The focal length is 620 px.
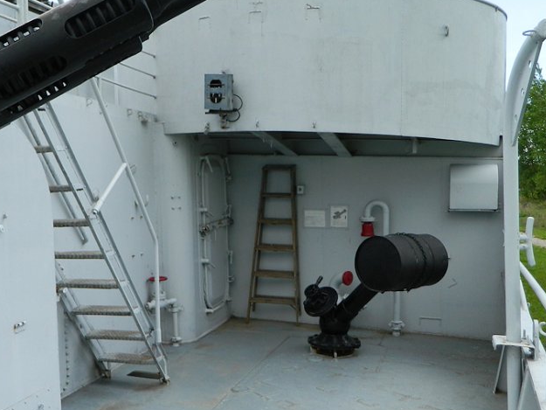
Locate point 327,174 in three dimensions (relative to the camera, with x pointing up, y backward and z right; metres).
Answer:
(0.39, -7.96, 0.69)

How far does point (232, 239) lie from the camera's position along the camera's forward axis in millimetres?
8288

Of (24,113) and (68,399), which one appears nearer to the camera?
(24,113)

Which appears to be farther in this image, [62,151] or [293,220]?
[293,220]

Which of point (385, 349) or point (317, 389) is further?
point (385, 349)

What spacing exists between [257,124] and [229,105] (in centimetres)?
35

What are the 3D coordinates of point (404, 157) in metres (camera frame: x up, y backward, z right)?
(0.58, -7.68, 1.62)

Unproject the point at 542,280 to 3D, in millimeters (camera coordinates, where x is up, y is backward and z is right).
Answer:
(-1924, -15857, 6874)

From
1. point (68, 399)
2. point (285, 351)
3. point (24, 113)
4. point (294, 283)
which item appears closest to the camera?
point (24, 113)

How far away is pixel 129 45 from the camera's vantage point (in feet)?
5.62

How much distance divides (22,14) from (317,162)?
15.6ft

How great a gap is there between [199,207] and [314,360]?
227cm

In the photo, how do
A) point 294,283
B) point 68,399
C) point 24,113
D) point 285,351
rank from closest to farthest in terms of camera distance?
1. point 24,113
2. point 68,399
3. point 285,351
4. point 294,283

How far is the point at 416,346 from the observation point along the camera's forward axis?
7091 mm

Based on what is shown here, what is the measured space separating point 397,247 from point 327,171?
258cm

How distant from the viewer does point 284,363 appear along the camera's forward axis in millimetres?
6359

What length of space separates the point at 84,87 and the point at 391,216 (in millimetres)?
4006

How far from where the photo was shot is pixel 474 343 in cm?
732

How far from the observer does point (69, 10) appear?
5.20 ft

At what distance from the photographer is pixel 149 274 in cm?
681

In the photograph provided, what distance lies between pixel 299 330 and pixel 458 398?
2.60m

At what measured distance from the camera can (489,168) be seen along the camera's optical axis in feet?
23.8

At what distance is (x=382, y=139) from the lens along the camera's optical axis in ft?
25.0
